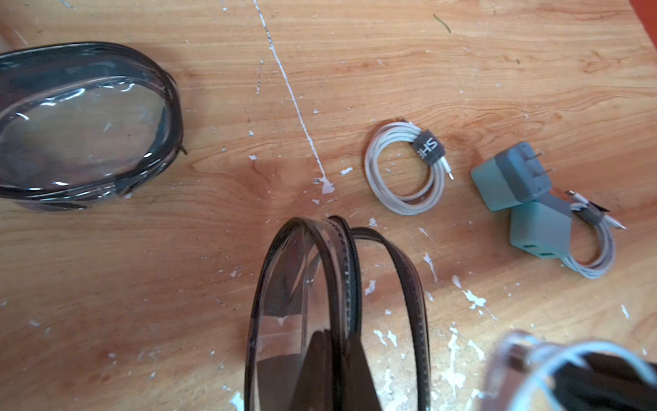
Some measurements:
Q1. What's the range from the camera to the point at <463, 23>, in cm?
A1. Around 29.1cm

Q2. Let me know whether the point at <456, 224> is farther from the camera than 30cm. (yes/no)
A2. No

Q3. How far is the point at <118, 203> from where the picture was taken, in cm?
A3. Around 17.9cm

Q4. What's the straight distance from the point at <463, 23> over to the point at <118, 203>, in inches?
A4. Around 13.9in

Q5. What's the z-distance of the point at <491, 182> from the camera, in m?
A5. Around 0.227m

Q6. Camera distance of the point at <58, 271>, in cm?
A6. Around 16.6cm

